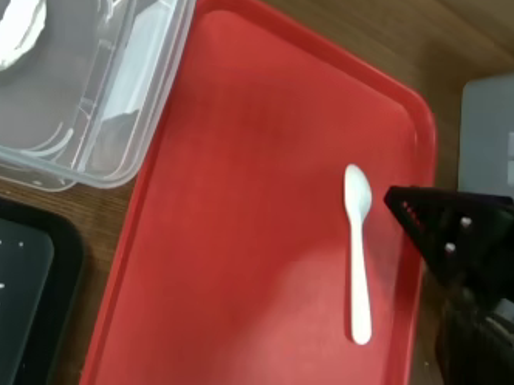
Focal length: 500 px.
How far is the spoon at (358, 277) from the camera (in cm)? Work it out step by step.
True size ≈ 15.7 cm
Edge pixels: (358, 167), (359, 343)
Apparent size = √((359 - 358)² + (343 - 167)²) = 176 px
Depth = focal length × true size / apparent size = 500 × 15.7 / 176 = 44.6 cm
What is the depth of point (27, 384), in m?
0.31
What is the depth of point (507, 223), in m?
0.32
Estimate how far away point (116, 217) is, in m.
0.36
